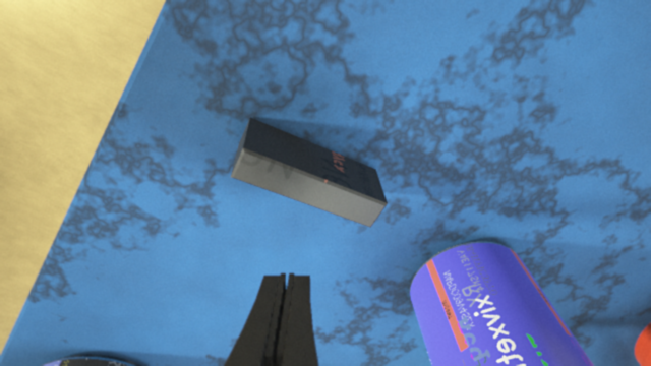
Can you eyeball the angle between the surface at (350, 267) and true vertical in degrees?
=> 90
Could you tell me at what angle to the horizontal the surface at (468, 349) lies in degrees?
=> 90
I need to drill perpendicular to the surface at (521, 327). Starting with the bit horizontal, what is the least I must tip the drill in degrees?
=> 0
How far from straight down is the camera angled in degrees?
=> 34
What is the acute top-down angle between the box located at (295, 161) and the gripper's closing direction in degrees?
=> 27
